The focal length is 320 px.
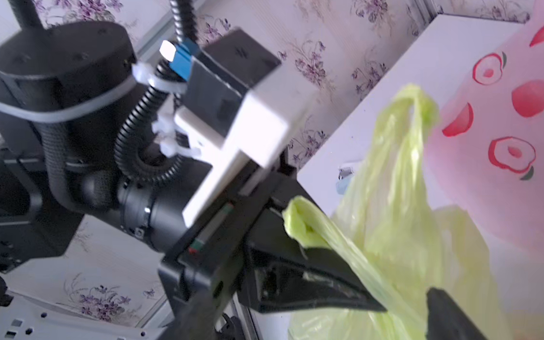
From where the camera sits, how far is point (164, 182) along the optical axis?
19.8cm

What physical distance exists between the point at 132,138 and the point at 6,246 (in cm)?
12.3

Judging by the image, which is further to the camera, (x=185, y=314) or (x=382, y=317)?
(x=382, y=317)

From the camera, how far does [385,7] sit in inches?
28.22

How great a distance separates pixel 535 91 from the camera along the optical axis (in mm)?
427

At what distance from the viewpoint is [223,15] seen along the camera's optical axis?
617 mm

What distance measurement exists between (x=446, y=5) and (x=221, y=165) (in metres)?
0.78

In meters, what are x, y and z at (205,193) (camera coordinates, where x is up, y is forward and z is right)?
(-0.009, 0.157, -0.029)

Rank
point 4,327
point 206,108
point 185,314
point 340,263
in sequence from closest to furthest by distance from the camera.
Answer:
point 185,314 → point 206,108 → point 340,263 → point 4,327

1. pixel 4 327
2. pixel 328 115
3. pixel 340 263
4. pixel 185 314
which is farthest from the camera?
pixel 328 115

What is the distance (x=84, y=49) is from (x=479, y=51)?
0.65 meters

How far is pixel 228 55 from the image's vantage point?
0.407 ft

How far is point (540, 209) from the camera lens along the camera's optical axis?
0.38 meters

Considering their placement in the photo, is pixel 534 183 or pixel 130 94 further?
pixel 534 183

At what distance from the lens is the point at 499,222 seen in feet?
1.31

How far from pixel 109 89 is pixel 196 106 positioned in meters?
0.07

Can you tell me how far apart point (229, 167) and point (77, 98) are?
8.7 centimetres

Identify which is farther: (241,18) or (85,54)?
(241,18)

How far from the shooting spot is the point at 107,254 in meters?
0.75

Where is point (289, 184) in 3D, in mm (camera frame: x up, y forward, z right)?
(-7, 186, 11)

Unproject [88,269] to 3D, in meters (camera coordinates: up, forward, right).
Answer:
(-0.182, 0.754, -0.367)

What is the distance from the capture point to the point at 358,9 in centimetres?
69.7

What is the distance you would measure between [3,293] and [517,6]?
86.0cm
